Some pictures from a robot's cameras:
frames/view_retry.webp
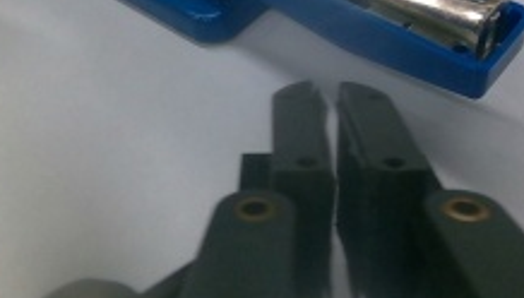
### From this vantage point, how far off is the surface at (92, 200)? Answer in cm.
14.6 centimetres

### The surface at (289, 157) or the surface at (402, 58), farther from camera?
the surface at (402, 58)

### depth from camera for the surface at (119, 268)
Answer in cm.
13.4 centimetres

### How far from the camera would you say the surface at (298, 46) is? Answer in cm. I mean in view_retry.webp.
16.7 centimetres

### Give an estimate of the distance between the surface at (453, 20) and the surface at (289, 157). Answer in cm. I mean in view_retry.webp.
6.2 centimetres

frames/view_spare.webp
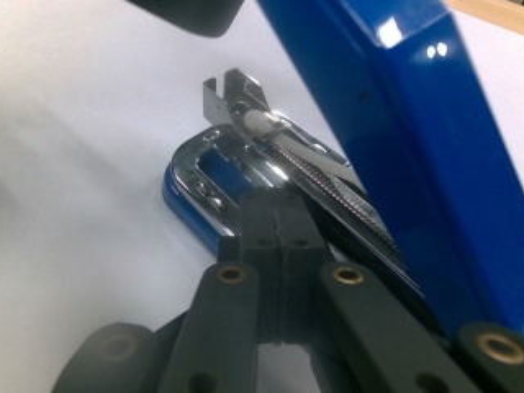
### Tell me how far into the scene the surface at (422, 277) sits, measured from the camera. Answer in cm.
7.4 centimetres

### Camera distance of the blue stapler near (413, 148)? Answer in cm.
6.8 centimetres

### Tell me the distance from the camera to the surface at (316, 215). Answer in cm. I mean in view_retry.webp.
7.3 centimetres

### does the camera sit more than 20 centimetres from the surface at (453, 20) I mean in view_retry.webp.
no

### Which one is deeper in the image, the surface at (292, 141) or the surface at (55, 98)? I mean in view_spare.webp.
the surface at (55, 98)

